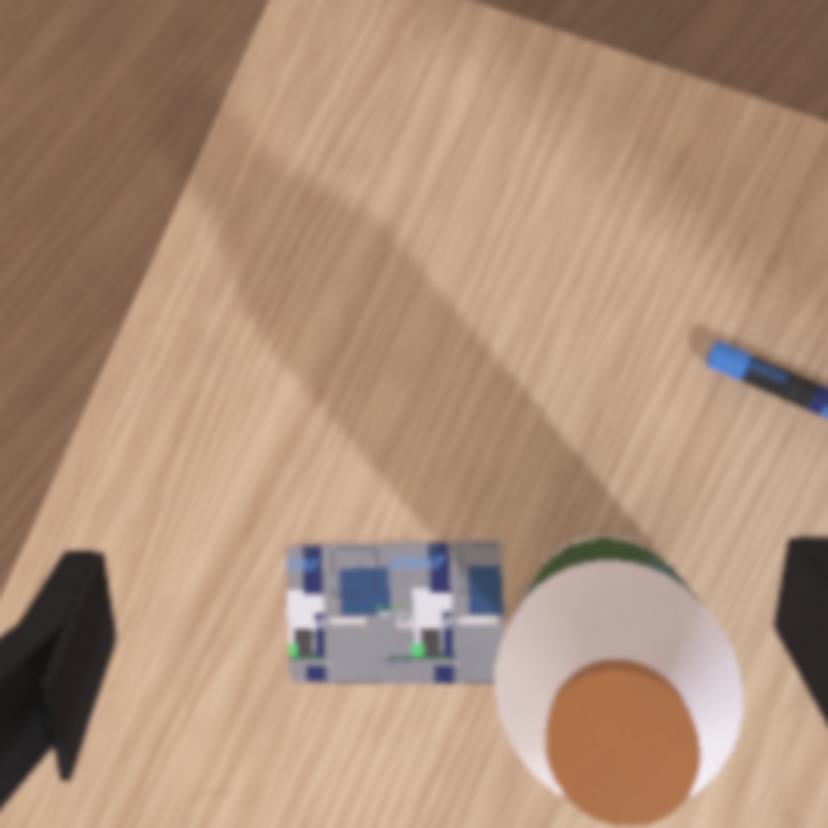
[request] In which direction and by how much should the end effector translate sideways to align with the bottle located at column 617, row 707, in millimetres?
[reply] Right: 38 mm.
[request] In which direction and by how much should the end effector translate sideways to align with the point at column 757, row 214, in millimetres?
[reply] Right: 136 mm.
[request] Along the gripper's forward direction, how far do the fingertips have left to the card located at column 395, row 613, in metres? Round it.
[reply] Around 0.19 m.
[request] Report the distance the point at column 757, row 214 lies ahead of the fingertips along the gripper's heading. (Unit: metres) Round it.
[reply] Around 0.25 m.
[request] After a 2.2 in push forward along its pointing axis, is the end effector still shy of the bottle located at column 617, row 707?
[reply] No.
